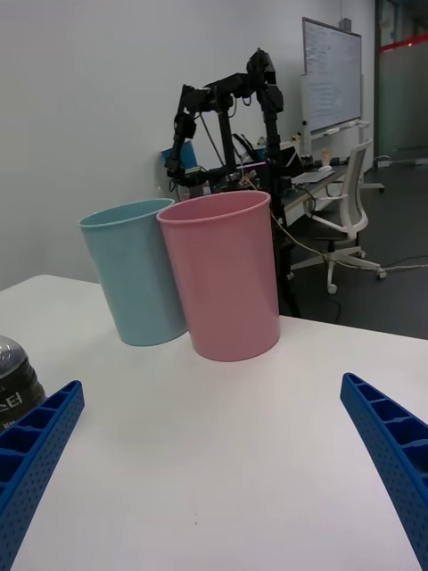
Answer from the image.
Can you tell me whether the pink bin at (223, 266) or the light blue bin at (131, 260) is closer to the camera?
pink bin
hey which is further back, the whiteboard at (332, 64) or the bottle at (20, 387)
whiteboard
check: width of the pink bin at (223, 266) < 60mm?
no
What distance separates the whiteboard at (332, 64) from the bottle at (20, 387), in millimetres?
4115
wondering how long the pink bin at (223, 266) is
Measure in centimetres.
27
